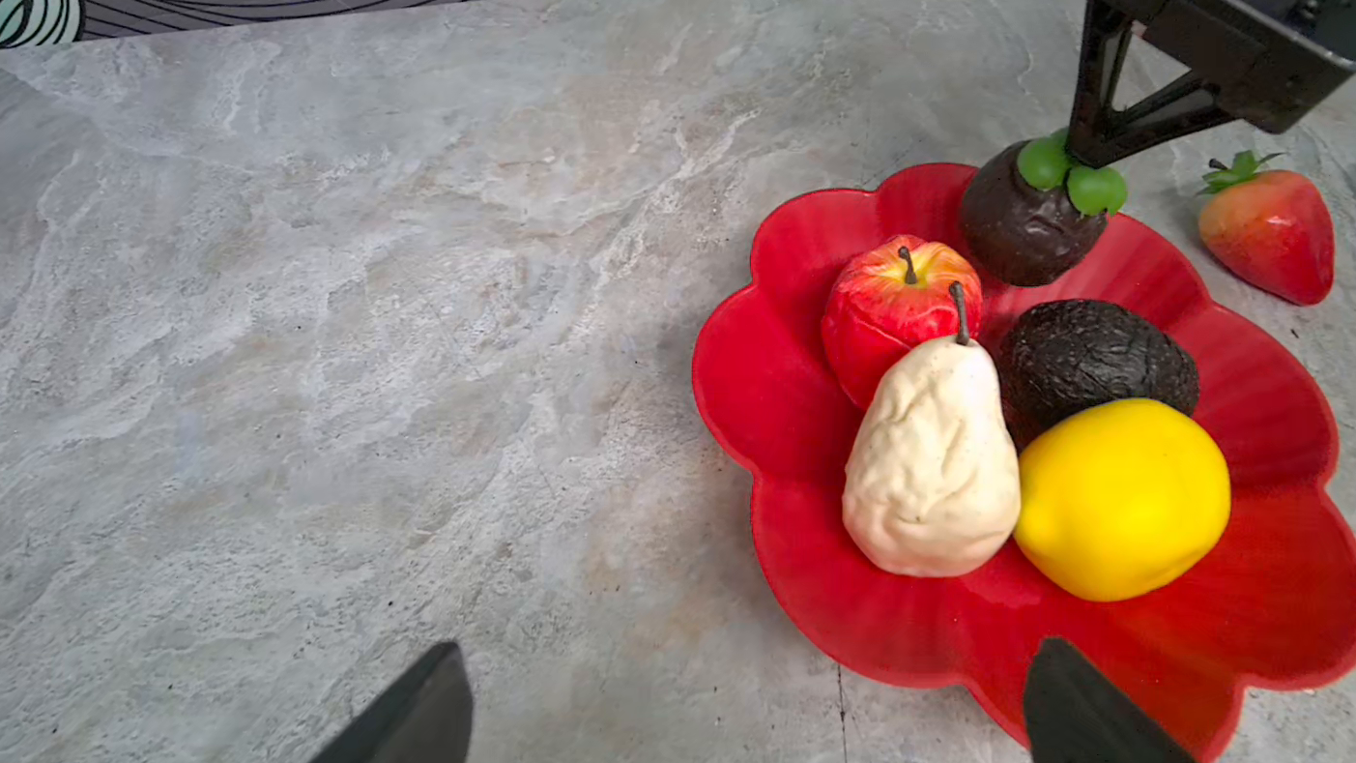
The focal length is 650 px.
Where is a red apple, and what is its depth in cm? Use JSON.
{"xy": [892, 303], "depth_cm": 26.2}
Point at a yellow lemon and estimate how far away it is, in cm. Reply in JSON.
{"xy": [1124, 480], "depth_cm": 22.6}
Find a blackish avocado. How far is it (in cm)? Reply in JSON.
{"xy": [1085, 355], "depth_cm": 27.1}
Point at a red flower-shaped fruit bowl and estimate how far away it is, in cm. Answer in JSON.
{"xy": [1266, 617], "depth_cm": 22.2}
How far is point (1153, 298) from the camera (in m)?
0.32
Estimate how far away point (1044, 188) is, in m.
0.27
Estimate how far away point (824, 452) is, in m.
0.28
